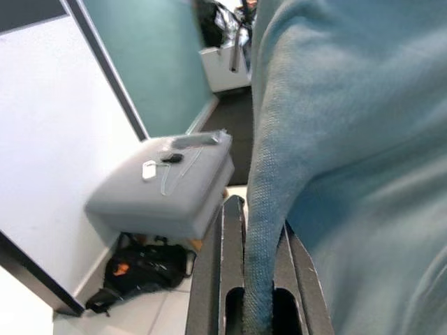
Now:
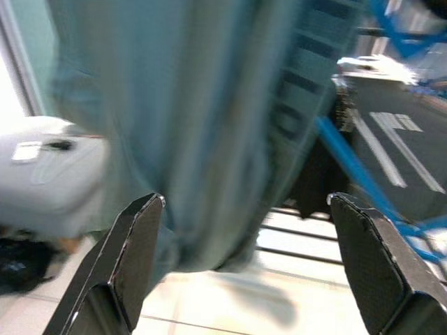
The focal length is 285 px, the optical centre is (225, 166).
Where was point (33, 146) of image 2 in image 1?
[152, 165]
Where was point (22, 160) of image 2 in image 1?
[147, 179]
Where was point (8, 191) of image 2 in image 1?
[144, 206]
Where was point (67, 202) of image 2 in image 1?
[190, 207]
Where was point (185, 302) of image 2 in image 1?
hidden
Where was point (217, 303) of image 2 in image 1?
hidden
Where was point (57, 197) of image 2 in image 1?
[182, 204]
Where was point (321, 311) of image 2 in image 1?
out of view
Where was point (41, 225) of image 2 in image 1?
[173, 230]
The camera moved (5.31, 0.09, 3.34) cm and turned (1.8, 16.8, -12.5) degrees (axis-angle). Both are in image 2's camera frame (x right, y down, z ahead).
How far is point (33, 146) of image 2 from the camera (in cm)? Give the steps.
Match in image 1: (152, 165)
Lens distortion: small
Without the rotation = (152, 165) rotated by (-1.8, -16.8, 12.5) degrees = (55, 147)
Shift in x = 55 - 33 = 22 px
Pixels from centre = 55 - 225 = -170 px
Depth = (focal length · move right - pixels from centre · move ahead) / shift = (285 · 5.31 - (-170) · 3.34) / 22 = (1513.35 - (-567.8)) / 22 = 2081.15 / 22 = 94.6 cm
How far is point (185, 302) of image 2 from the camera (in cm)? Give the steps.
Match in image 1: hidden, so can't triangulate
Depth ≈ 89.3 cm
